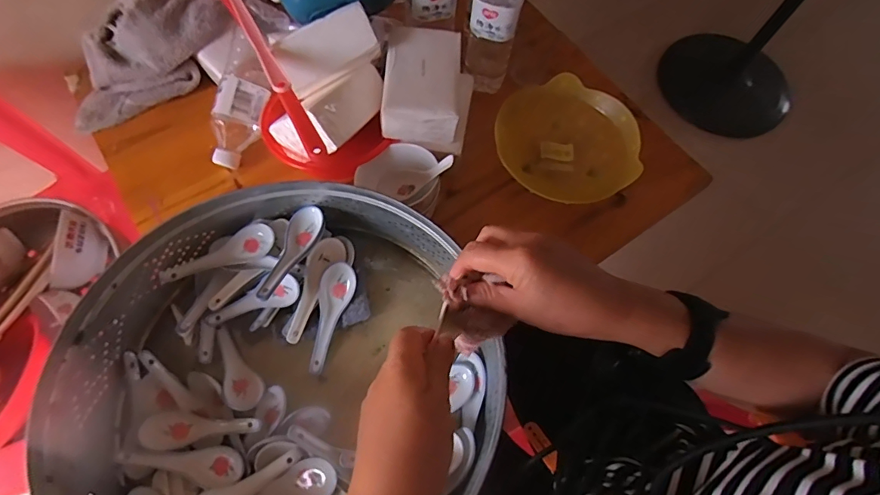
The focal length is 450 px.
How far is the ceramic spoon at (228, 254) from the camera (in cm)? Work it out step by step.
Opposite edges: (162, 283), (268, 226)
Physical span parallel to the image plane: about 13.5 cm
Span in the image = sqrt((268 - 162)^2 + (283 - 226)^2) = 120 px
Depth = focal length * physical span / span in the image = 450 * 13.5 / 120 = 50.6 cm
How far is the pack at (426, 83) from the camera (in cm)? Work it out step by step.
Opposite edges: (427, 28), (428, 149)
Physical span parallel to the image plane: about 15.0 cm
Span in the image = sqrt((428 - 427)^2 + (149 - 28)^2) = 121 px
Depth = focal length * physical span / span in the image = 450 * 15.0 / 121 = 55.8 cm
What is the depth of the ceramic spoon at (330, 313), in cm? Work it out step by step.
Opposite edges: (343, 262), (315, 375)
Physical span parallel to the image plane: about 13.2 cm
Span in the image = sqrt((343 - 315)^2 + (375 - 262)^2) = 116 px
Depth = focal length * physical span / span in the image = 450 * 13.2 / 116 = 51.2 cm
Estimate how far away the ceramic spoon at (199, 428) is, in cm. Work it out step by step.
Opposite edges: (138, 437), (259, 420)
Physical span parallel to the image plane: about 12.5 cm
Span in the image = sqrt((259 - 138)^2 + (437 - 420)^2) = 122 px
Depth = focal length * physical span / span in the image = 450 * 12.5 / 122 = 46.1 cm
